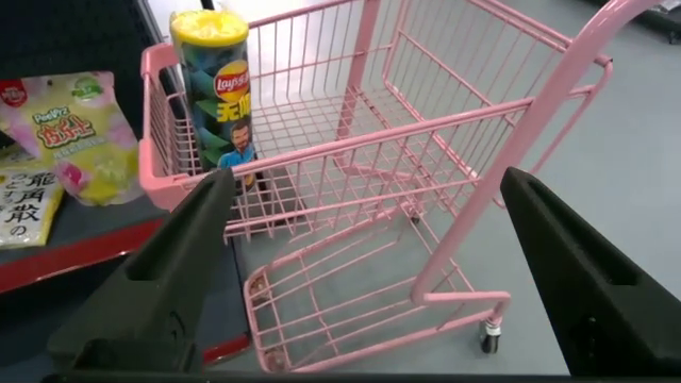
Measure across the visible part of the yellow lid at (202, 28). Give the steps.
Physical span ≈ 6.5 cm
Edge pixels: (171, 28), (247, 28)
Span in pixels = 247 - 171 = 76 px
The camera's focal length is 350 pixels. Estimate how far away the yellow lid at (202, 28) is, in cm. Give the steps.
Depth = focal length · physical span / span in pixels = 350 · 6.5 / 76 = 29.9 cm
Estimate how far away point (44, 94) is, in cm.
48.6
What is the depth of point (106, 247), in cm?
55.2
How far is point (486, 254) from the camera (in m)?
1.11
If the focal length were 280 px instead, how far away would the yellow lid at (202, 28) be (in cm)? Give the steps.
Depth = focal length · physical span / span in pixels = 280 · 6.5 / 76 = 23.9 cm
